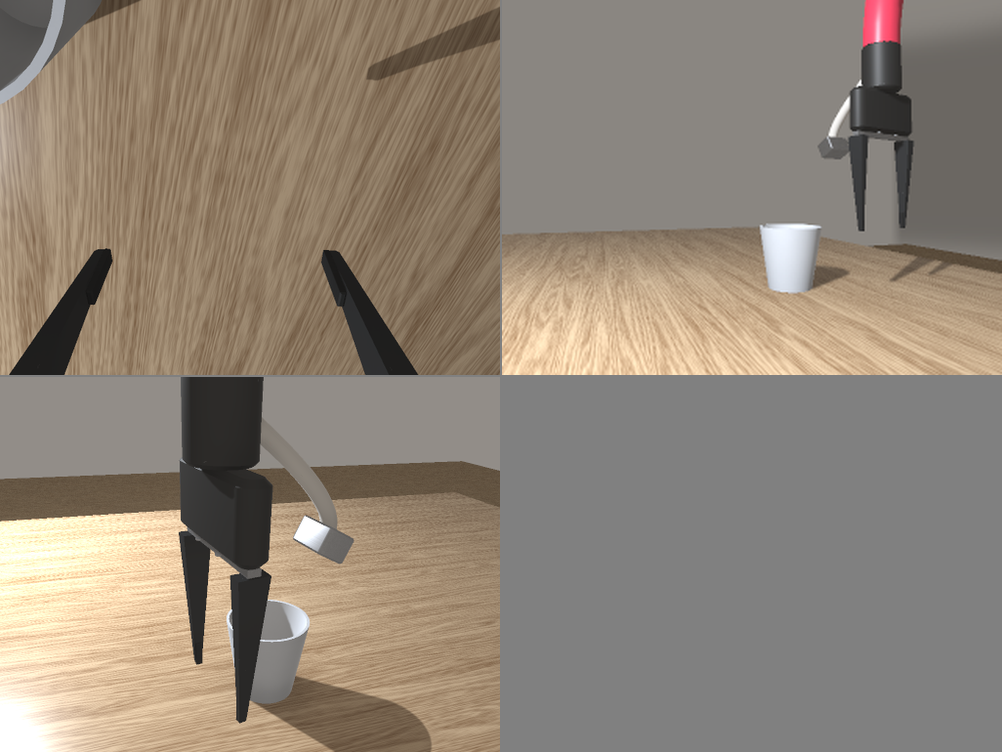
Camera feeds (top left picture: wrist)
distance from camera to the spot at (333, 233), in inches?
In this image, the depth of the spot at (333, 233) is roughly 9.5 in.

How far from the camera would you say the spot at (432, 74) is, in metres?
In camera coordinates, the spot at (432, 74) has a depth of 0.196 m.

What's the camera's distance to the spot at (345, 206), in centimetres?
The range from the camera to the spot at (345, 206) is 23.2 cm.

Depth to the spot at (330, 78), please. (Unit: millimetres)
Seen from the camera, the spot at (330, 78) lies at a depth of 193 mm.

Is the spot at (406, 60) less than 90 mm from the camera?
Nope

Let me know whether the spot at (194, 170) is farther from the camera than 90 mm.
Yep

